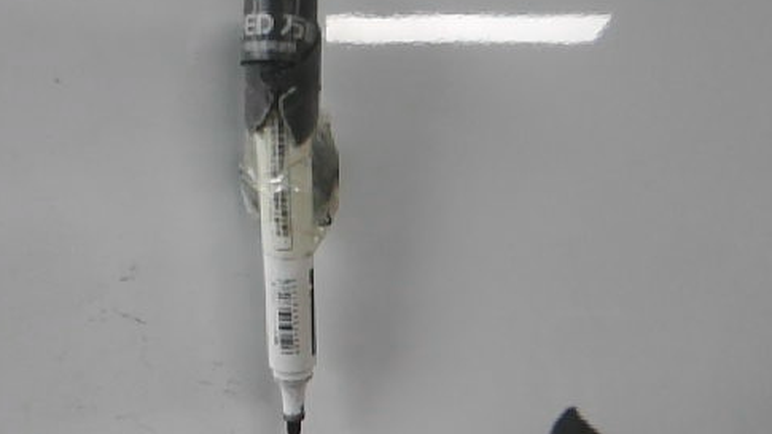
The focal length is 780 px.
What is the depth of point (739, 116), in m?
0.241
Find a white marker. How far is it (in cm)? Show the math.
Position in the image: (290, 280)
Opposite edges: (247, 207), (336, 207)
Size in the image = 336 - 247 = 89 px
Real size: about 2.6 cm
Distance from the camera = focal length * real size / size in the image = 780 * 2.6 / 89 = 22.8 cm
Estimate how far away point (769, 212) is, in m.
0.250
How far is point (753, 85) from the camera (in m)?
0.238
